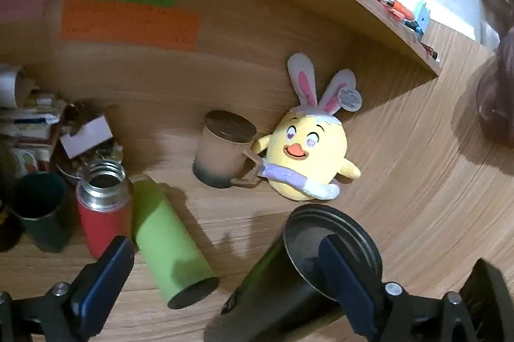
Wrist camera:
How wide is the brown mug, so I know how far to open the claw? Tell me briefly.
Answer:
Around 10.9 cm across.
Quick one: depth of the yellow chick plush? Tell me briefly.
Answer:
Roughly 41.2 cm from the viewpoint.
